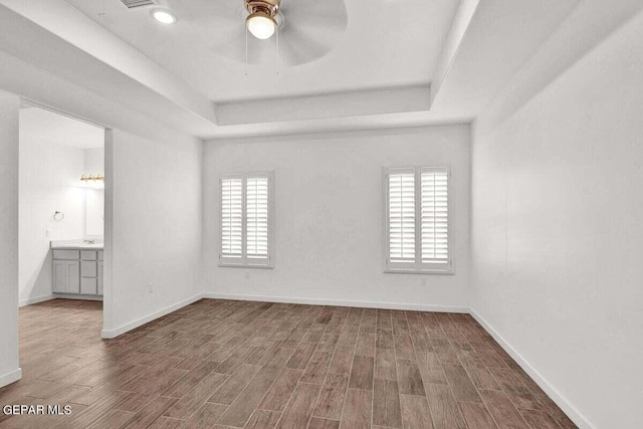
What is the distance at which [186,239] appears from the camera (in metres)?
4.87

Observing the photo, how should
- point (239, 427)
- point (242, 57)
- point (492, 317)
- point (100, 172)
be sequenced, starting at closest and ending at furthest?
point (239, 427) < point (242, 57) < point (492, 317) < point (100, 172)

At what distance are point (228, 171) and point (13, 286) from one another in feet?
9.94

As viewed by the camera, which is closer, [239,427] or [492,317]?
[239,427]

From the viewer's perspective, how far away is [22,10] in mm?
1981

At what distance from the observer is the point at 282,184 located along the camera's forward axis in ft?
16.4

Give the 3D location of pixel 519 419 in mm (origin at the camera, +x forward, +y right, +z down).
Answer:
(2096, 1296, 1339)

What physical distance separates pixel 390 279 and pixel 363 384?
7.27ft

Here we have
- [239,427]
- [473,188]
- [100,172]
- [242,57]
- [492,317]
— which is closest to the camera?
[239,427]

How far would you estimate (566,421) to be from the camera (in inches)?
82.2

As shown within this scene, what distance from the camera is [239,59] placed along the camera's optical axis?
301 cm

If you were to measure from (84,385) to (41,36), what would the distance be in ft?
8.50

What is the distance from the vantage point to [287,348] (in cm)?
326

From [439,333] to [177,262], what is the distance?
3.65 metres

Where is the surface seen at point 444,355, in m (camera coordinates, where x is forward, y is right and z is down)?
(3.09, 1.18, 1.35)

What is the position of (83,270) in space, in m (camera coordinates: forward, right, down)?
(5.29, -3.91, 0.93)

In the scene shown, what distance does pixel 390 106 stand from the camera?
3.96m

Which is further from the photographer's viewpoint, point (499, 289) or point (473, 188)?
point (473, 188)

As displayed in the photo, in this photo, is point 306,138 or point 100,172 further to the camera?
point 100,172

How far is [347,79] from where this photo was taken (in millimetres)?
3658

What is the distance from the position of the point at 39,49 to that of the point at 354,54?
2.53 m

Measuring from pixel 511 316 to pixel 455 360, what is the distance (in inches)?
27.3

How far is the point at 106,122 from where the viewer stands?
11.5ft
